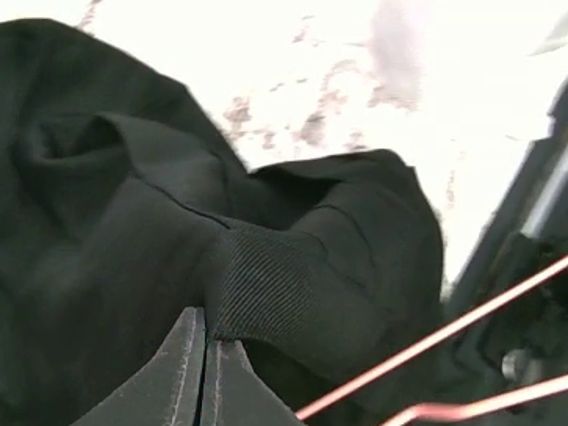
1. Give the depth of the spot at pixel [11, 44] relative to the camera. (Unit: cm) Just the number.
36.3
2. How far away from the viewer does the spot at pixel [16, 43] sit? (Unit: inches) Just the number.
14.4
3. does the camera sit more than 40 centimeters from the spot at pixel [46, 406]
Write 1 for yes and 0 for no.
0
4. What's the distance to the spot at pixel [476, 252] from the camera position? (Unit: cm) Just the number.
48.5
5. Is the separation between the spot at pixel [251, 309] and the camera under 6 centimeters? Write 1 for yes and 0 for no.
0
